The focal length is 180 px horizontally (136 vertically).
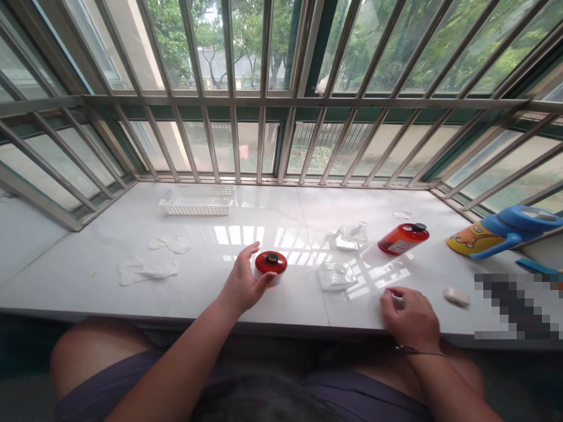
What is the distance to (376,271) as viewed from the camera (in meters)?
1.462

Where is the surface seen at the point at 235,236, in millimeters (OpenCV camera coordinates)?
(-341, 248, 1276)

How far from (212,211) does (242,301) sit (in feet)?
1.339

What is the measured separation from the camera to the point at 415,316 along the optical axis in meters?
0.410

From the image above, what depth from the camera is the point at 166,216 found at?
642 mm

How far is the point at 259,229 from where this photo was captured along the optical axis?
128.6 centimetres

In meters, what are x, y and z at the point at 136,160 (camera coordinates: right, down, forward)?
(-0.704, -0.323, 0.770)

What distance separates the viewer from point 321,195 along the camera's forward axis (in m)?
0.900

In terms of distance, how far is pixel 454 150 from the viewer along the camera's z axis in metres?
0.847

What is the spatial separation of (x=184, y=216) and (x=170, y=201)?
0.306ft

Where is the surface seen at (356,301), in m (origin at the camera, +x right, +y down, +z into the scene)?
(0.177, 0.295, 0.486)

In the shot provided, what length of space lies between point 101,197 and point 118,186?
9.7cm

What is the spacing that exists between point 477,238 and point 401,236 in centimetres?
22.9

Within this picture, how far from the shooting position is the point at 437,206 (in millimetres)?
902

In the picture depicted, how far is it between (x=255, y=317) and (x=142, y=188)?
0.820m

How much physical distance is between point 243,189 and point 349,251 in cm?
57.1

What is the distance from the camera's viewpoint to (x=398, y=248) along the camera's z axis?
1.905 feet

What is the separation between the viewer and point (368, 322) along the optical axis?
45.8 centimetres
